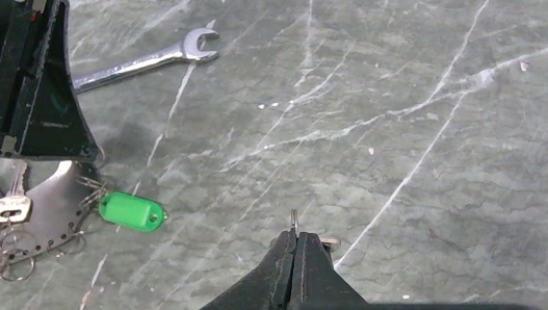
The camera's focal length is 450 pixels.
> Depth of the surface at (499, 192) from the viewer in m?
approximately 0.303 m
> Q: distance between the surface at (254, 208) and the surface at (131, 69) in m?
approximately 0.165 m
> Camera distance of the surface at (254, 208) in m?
approximately 0.329 m
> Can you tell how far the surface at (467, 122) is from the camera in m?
approximately 0.329 m
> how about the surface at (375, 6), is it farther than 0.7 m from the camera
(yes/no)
no
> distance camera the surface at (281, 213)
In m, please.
approximately 0.324 m
